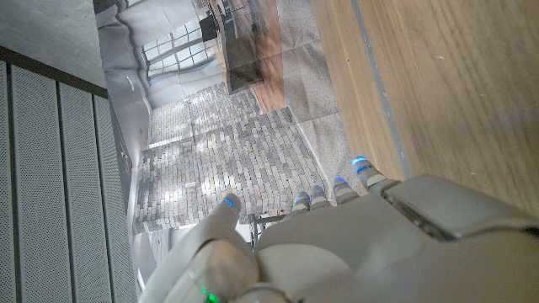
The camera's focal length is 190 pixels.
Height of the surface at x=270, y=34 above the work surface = 133mm
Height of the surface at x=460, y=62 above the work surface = 0mm
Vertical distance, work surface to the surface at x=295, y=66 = 80mm
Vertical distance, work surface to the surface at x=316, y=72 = 27mm
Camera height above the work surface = 110mm
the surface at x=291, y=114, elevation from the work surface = 125mm
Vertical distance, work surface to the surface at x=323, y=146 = 58mm
